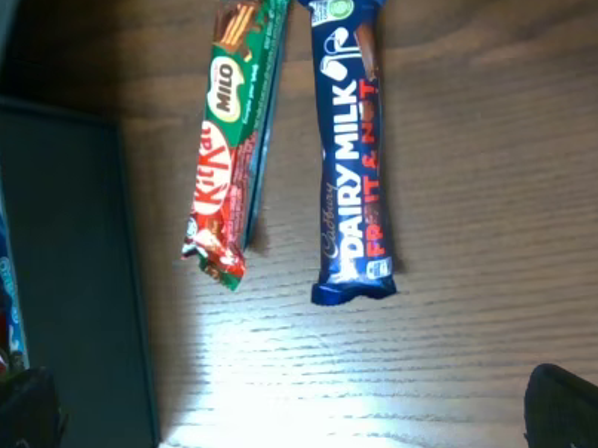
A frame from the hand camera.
Question: Report the depth value at pixel 560,384. Answer in centimetres. Roughly is fine. Say it as you would aloud.
Answer: Eight centimetres

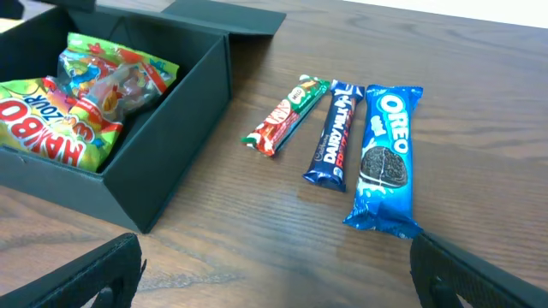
Question: Report the depth value at pixel 466,209. Answer in centimetres. Roughly is fine. Say it as you would aloud.
Answer: Twenty-five centimetres

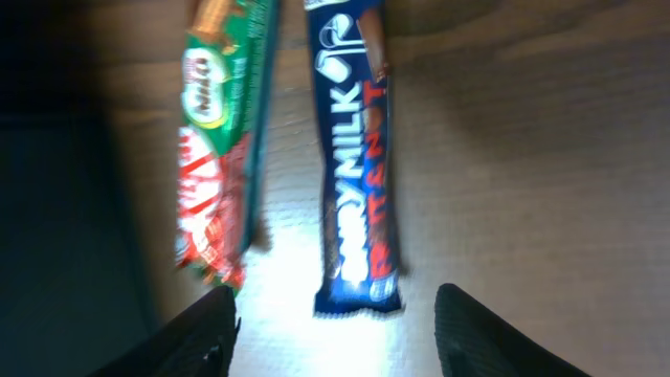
Question: Report the depth value at pixel 662,182. Answer in centimetres. Roughly is fine. Say it as you would aloud.
Answer: Twelve centimetres

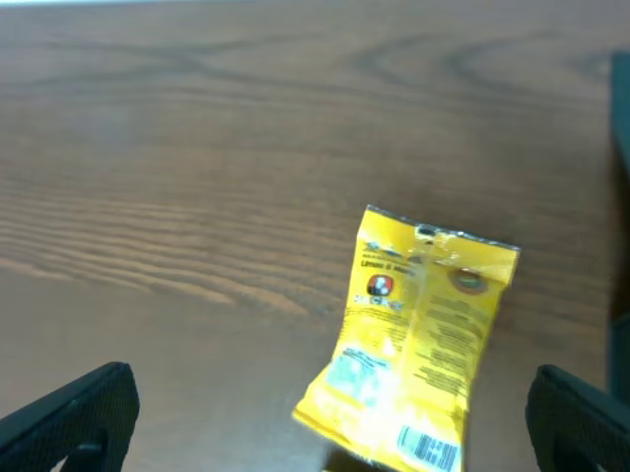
Question: Report the depth value at pixel 70,338. Answer in centimetres. Roughly is fine. Say it as you would aloud.
Answer: Thirty-six centimetres

